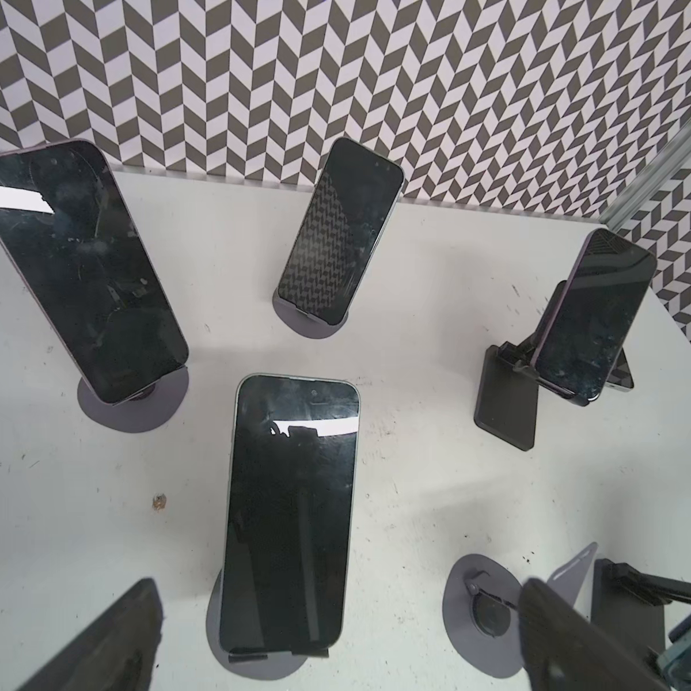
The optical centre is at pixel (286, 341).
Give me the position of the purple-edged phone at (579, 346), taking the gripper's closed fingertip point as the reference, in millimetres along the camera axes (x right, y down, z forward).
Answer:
[249, -70, 279]
